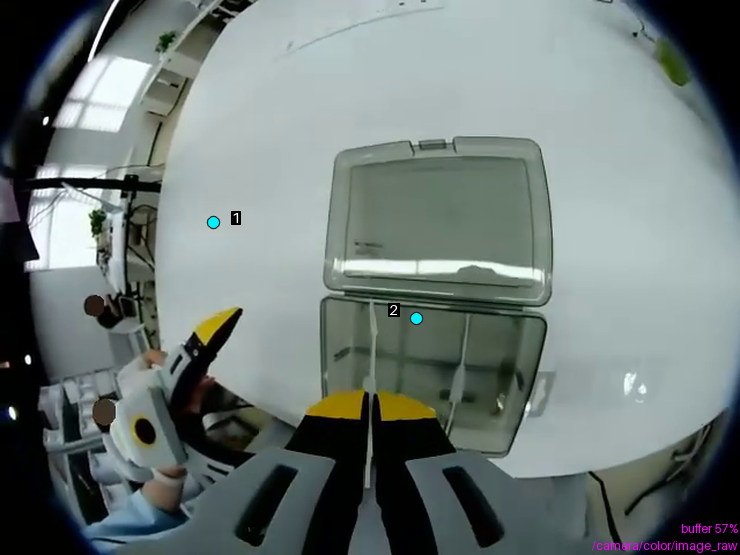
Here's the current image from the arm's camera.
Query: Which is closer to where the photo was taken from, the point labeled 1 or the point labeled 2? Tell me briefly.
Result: That's the point labeled 2.
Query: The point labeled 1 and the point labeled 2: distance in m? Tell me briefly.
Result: Roughly 0.333 m in a straight line.
